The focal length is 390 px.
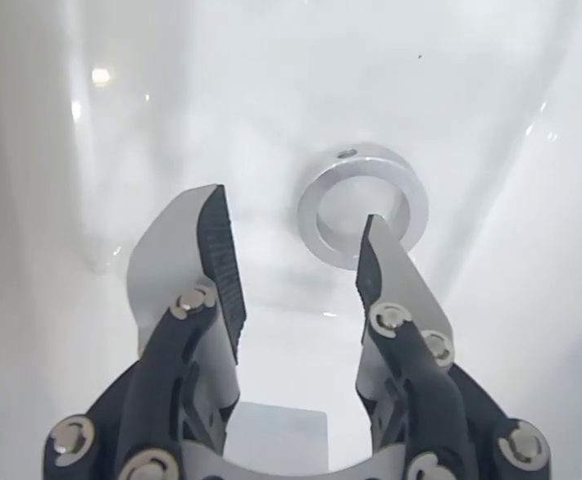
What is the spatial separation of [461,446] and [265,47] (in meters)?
0.125

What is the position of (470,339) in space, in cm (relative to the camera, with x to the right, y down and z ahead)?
(9.5, 5.2, 21.0)

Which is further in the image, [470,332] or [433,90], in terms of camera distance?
[470,332]

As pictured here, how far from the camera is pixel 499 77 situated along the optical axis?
0.136 meters

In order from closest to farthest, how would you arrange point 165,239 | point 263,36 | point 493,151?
point 165,239 < point 263,36 < point 493,151

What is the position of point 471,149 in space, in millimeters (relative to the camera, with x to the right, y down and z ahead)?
(69, -35, 151)

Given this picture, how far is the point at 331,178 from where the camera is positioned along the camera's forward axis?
153mm

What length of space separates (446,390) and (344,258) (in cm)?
9.9

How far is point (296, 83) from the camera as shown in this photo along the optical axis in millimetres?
137

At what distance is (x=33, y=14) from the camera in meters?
0.112

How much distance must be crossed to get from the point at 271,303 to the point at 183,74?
11.1 centimetres

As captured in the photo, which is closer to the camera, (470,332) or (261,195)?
(261,195)

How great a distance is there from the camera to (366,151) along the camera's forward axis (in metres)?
0.149

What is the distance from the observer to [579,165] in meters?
0.154

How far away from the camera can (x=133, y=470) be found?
0.202ft

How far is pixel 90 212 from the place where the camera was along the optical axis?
0.165 m

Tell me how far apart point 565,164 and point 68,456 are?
0.183 meters
